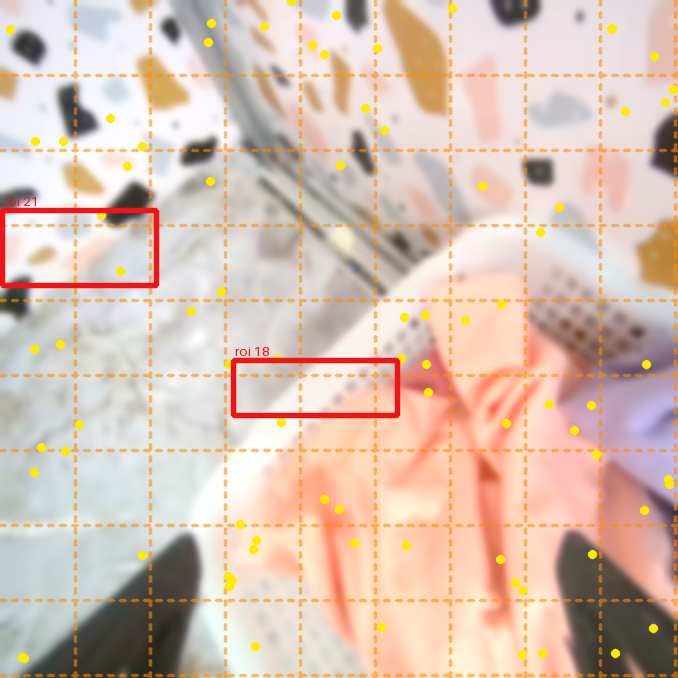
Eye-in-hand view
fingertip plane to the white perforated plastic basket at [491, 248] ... 7 in
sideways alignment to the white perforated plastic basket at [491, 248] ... right 3 in
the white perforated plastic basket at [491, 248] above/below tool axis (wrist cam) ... up 1 in
